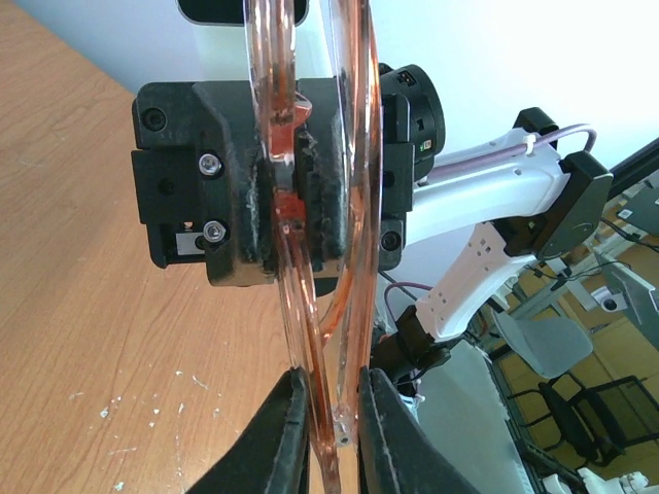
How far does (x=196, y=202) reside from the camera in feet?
0.49

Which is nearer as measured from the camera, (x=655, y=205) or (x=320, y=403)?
(x=320, y=403)

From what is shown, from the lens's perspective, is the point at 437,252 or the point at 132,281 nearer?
the point at 132,281

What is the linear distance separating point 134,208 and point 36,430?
0.892 ft

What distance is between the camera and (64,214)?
406 millimetres

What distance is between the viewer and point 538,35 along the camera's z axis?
0.64 meters

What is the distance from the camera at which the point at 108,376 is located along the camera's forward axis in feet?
1.11

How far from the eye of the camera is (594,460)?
7.985 ft

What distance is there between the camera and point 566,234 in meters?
0.36

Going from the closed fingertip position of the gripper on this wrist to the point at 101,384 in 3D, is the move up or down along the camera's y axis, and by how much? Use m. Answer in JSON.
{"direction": "down", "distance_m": 0.078}

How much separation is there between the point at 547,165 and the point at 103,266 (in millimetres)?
417

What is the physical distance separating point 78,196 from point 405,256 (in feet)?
2.19

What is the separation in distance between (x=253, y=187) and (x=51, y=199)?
0.43 metres

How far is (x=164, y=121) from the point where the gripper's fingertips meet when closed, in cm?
10.4

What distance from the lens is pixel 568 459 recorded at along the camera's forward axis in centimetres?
254.4

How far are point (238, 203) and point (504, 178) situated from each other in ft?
0.93

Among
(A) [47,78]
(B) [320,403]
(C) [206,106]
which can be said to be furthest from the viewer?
(A) [47,78]

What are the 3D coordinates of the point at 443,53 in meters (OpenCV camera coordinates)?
(0.190, -0.317, 0.650)

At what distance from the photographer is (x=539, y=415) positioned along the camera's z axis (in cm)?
279.4

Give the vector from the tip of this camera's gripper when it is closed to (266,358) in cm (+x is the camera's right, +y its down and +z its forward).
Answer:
(-7.5, 10.0, 39.7)

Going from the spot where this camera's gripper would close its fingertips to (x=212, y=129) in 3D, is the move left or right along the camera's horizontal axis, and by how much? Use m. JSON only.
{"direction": "left", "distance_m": 0.030}

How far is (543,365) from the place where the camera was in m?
1.72

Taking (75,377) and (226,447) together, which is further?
(226,447)

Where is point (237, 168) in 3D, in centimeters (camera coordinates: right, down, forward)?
(-1.6, -1.5, 7.4)

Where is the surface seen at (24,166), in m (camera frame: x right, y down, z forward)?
(-0.308, -0.084, 0.406)

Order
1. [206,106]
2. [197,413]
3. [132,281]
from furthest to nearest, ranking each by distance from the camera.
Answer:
[132,281], [197,413], [206,106]

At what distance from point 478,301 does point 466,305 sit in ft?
0.05
